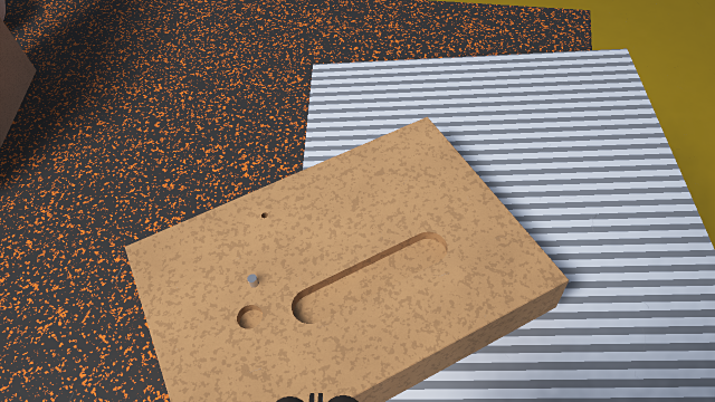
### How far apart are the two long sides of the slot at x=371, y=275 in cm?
2.2

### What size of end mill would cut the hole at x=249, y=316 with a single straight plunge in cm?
1.4

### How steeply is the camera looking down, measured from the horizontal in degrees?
53

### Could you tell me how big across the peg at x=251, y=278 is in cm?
0.5

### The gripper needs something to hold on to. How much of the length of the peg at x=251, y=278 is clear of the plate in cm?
0.6

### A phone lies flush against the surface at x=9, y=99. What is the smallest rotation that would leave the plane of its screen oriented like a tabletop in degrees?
90

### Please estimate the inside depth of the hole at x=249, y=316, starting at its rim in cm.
0.6

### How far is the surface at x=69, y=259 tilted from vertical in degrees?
90

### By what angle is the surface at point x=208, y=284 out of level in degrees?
0

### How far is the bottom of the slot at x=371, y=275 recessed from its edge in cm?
0.8

